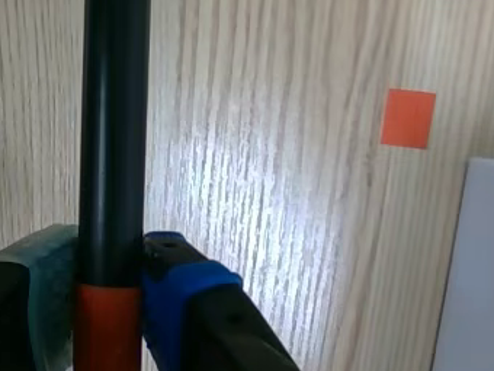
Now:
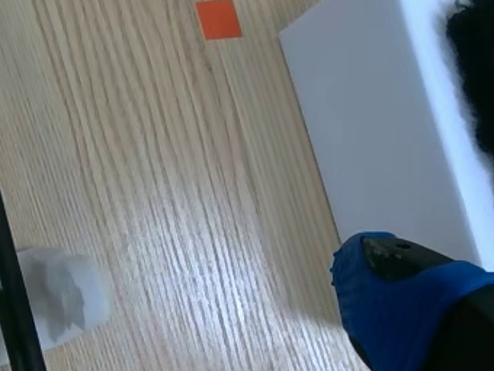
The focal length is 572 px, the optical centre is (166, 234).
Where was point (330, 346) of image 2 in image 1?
out of view
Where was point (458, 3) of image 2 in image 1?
out of view
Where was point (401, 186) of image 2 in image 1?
out of view
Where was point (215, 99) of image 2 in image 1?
[359, 223]
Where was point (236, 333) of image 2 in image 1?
out of view
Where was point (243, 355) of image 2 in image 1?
out of view
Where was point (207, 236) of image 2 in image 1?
out of view
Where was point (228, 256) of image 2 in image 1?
out of view
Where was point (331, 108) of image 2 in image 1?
out of view
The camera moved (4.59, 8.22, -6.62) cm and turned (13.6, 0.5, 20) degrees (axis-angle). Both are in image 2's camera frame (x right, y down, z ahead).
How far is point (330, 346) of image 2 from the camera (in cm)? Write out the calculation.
Match in image 1: out of view, so can't triangulate
Depth by eye ~ 27.5 cm
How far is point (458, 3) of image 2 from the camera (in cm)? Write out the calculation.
Match in image 1: out of view, so can't triangulate
Depth by eye ~ 21.5 cm
